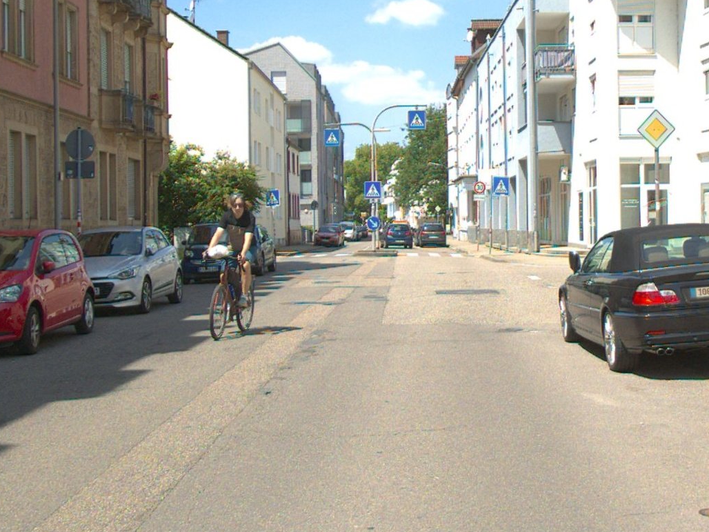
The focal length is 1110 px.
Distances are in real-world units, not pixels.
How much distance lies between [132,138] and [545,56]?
17526 mm

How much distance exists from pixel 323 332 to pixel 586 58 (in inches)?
1138

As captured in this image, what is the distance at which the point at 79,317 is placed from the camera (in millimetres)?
15705

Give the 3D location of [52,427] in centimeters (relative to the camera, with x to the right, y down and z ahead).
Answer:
(-224, 114, 854)

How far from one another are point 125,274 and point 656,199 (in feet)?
90.1

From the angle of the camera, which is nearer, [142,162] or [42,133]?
[42,133]

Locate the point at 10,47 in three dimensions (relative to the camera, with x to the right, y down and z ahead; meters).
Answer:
(-7.63, -4.62, 25.03)

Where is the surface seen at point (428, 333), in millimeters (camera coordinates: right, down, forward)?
(1007, 867, 15057)

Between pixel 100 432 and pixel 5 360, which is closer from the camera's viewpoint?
pixel 100 432

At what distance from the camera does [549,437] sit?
778cm

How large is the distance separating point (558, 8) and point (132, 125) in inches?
814

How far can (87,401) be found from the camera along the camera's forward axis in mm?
9664

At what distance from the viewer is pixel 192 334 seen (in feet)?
51.2

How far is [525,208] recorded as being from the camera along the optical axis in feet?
162

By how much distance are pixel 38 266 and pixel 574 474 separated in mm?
9307

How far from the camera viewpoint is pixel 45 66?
26.9m

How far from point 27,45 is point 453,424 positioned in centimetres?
2056

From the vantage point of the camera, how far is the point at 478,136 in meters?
69.0

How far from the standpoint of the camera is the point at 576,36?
43.5 m

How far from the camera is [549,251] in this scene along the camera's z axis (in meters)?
43.2

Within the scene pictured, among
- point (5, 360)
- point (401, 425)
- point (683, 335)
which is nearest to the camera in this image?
point (401, 425)

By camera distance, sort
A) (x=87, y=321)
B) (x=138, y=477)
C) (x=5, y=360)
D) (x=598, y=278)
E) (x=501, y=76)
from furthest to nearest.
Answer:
(x=501, y=76)
(x=87, y=321)
(x=5, y=360)
(x=598, y=278)
(x=138, y=477)

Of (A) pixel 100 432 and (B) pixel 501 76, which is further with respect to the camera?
(B) pixel 501 76
